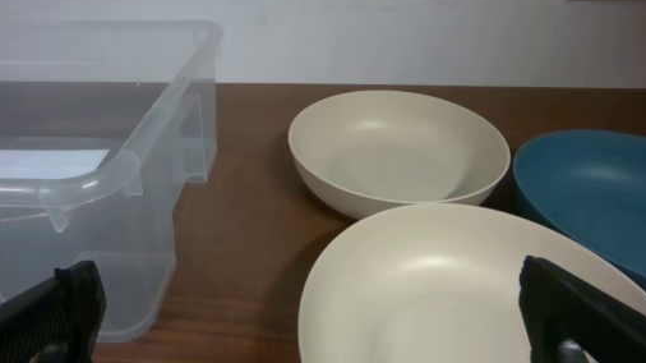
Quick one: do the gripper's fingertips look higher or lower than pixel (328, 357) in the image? Higher.
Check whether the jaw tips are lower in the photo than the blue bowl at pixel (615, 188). Yes.
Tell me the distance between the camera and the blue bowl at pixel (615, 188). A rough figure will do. About 15 inches.
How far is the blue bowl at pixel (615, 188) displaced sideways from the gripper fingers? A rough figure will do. 12 inches to the right.
